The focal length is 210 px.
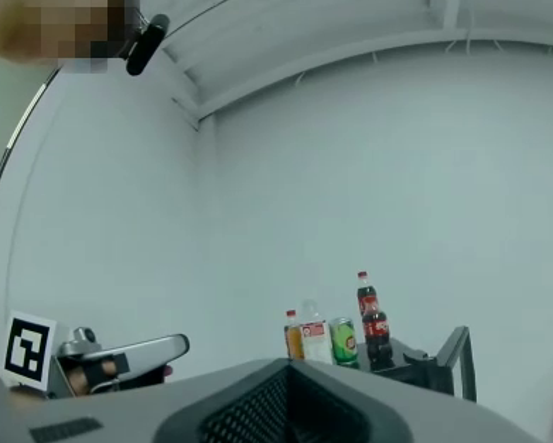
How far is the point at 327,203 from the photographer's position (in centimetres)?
112.7

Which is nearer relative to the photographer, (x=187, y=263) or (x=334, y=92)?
(x=187, y=263)

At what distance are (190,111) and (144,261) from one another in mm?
1233

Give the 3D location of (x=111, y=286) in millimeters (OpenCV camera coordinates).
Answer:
(-663, 233, 714)

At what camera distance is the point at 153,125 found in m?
1.215

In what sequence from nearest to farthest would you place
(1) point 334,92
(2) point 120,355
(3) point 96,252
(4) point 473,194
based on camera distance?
(2) point 120,355 → (3) point 96,252 → (4) point 473,194 → (1) point 334,92

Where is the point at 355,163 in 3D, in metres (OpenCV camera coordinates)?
(0.430, -0.329, 1.136)

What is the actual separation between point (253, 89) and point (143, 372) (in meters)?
1.748

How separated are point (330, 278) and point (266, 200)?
0.584 metres

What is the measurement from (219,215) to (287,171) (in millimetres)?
503

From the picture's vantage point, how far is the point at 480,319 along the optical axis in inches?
25.79

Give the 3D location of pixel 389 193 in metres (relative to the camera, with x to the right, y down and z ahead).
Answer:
(0.571, -0.158, 1.012)

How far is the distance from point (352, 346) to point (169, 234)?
3.392 feet

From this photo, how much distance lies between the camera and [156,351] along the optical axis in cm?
16.8

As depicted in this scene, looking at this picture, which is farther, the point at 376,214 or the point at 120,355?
the point at 376,214

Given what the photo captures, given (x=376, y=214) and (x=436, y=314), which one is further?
(x=376, y=214)

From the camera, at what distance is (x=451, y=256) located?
799 millimetres

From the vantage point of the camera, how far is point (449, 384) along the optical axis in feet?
0.832

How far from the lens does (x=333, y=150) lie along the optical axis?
3.988 ft

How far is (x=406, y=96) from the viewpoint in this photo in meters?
1.142

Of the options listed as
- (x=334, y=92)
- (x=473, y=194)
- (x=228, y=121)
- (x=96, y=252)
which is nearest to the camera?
(x=96, y=252)

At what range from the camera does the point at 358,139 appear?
1176 millimetres

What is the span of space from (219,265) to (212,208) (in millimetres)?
366
